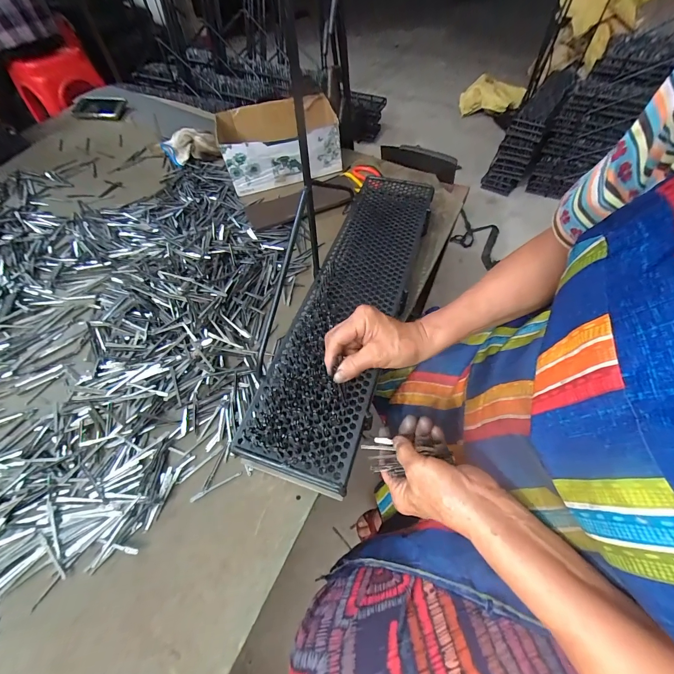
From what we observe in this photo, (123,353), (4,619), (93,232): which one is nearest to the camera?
(4,619)

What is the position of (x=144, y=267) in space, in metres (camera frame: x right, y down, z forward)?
(-0.376, -0.135, 0.620)

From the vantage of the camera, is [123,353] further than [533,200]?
No

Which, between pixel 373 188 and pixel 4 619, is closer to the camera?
pixel 4 619

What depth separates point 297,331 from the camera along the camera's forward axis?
0.458 metres

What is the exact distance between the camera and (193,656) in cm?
33.0

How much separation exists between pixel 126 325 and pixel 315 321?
1.158 feet

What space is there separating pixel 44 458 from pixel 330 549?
26.22 inches

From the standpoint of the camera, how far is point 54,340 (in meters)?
0.565

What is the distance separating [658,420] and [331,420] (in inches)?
11.54

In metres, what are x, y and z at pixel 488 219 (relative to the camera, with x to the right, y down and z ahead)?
(0.710, -0.552, 1.484)

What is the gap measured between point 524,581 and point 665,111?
33.8 centimetres

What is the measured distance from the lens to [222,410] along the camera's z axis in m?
0.475

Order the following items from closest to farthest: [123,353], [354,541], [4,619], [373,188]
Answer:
[4,619] → [123,353] → [373,188] → [354,541]

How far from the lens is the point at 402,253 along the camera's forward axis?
0.550 m

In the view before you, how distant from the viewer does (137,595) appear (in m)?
0.360

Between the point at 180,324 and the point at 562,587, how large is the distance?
57.8cm

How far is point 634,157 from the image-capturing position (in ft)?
0.737

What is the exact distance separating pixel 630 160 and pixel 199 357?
1.787ft

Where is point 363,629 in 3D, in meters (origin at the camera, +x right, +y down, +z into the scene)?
(0.026, 0.287, 0.311)

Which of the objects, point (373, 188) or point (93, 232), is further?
point (93, 232)

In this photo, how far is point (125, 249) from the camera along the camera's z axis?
26.96 inches

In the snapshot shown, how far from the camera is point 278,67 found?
1434 millimetres
